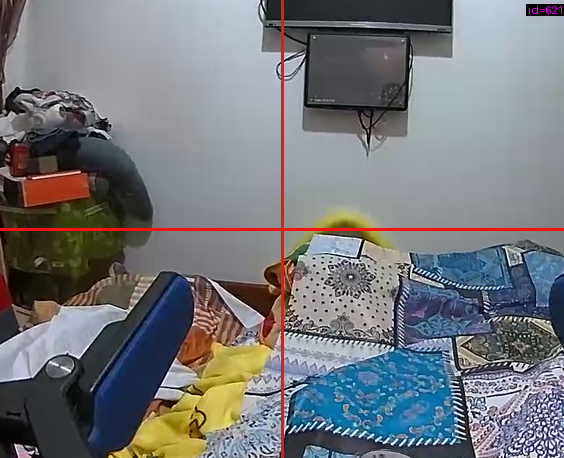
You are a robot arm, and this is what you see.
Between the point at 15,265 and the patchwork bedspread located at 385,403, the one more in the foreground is the patchwork bedspread located at 385,403.
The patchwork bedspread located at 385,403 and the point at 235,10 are 62.8 in apart.
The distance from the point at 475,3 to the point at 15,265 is 87.1 in.
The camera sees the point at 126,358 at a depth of 3.8 in.
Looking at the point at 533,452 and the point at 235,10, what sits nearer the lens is the point at 533,452.
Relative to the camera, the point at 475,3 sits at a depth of 55.5 in.
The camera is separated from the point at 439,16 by 55.1 in.
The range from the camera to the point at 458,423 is 18.7 in.
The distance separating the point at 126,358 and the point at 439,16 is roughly 65.7 in.
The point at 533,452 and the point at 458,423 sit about 5.0 in from each other.
